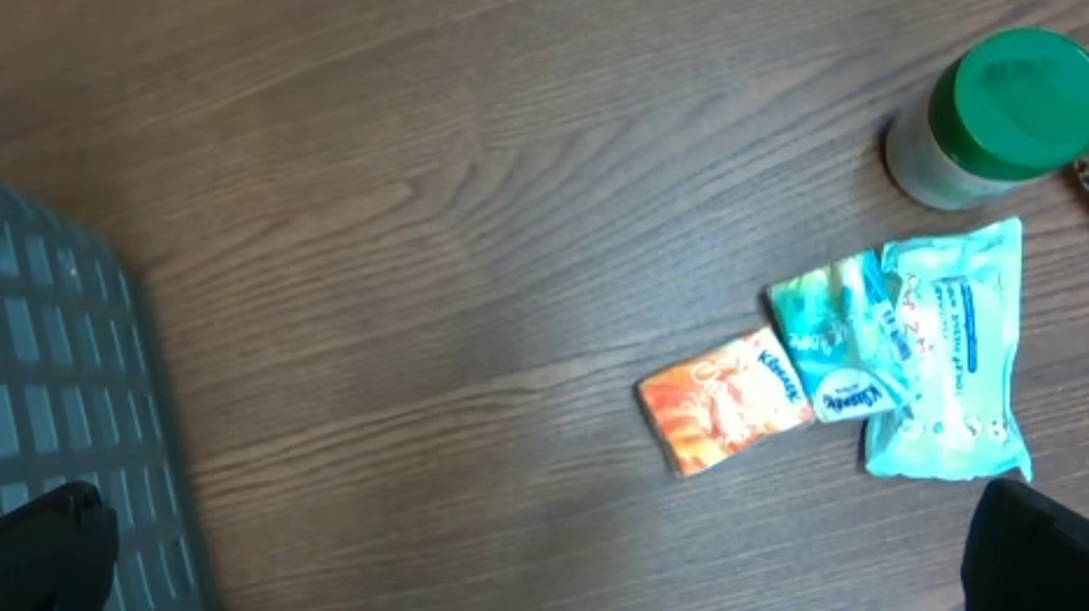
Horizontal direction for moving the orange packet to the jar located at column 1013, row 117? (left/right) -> Right.
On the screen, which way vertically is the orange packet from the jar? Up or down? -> Down.
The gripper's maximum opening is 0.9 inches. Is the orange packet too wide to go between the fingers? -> Yes.
